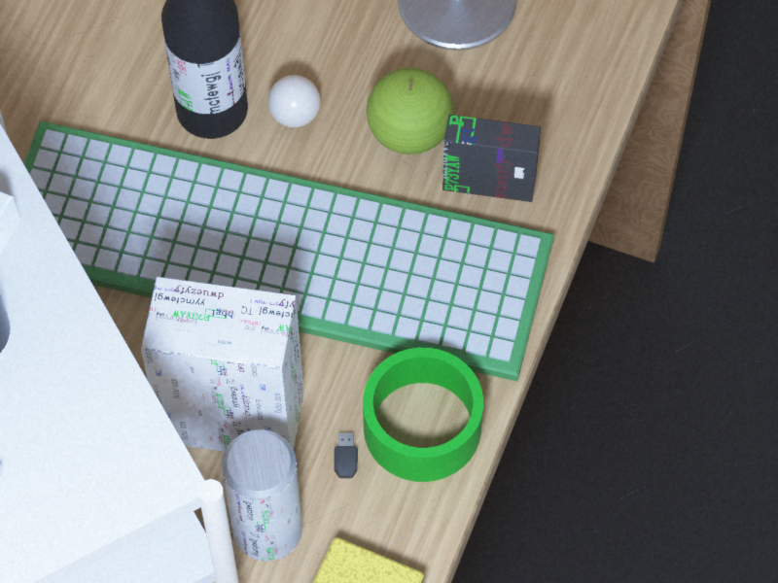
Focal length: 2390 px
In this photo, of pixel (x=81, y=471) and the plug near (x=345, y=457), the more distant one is the plug near (x=345, y=457).
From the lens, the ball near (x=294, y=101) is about 1.95 m away.
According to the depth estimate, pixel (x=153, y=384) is 1.75 m from the camera.
